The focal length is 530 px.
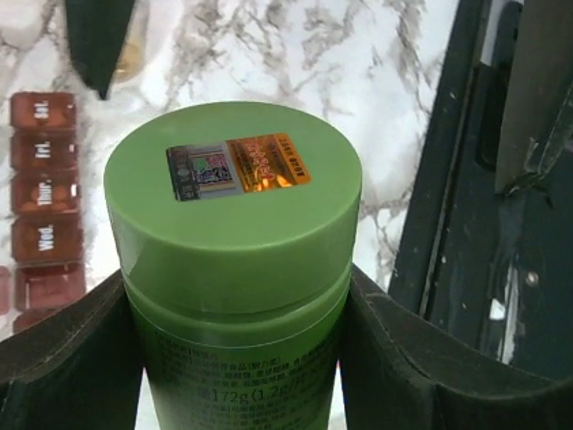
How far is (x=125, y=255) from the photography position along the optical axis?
0.312 ft

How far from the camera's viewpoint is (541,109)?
0.101 metres

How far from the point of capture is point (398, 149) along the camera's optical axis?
17.19 inches

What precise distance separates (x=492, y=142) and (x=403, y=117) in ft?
0.274

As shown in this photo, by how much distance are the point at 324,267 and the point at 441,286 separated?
33.3 centimetres

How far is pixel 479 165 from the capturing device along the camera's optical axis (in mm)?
457

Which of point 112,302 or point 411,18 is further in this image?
point 411,18

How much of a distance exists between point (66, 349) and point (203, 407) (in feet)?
0.118

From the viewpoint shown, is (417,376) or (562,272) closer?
(417,376)

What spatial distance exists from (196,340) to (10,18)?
0.369 meters

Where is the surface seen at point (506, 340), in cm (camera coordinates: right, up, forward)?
(16.4, -9.4, 40.2)

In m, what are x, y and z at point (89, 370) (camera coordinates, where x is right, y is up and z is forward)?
(-0.035, -0.028, 0.094)

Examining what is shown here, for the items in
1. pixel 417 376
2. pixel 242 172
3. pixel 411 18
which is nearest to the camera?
pixel 417 376

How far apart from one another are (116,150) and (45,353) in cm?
4.0

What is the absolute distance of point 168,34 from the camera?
1.341 ft

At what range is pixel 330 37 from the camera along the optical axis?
45.7 cm

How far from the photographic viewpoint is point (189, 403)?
0.368ft

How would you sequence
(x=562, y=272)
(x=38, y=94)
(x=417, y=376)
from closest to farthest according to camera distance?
1. (x=417, y=376)
2. (x=38, y=94)
3. (x=562, y=272)

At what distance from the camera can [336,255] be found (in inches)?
3.80

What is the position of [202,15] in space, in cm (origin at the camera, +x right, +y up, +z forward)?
(-6.8, 16.1, 42.5)

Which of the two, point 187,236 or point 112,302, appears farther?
point 112,302

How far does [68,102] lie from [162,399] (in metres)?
0.272

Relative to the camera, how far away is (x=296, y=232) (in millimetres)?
87
